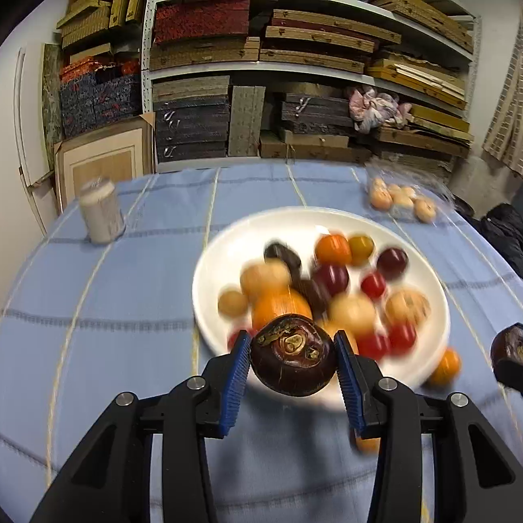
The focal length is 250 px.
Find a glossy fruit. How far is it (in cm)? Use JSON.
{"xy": [292, 358], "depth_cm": 9.9}
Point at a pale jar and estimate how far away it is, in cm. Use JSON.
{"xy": [101, 215], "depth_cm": 26.3}
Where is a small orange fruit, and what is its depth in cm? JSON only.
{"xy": [447, 366], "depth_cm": 17.0}
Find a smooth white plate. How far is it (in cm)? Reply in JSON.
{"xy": [219, 258], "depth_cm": 25.1}
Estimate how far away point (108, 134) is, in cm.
82.3
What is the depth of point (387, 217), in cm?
41.1
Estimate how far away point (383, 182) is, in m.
0.428
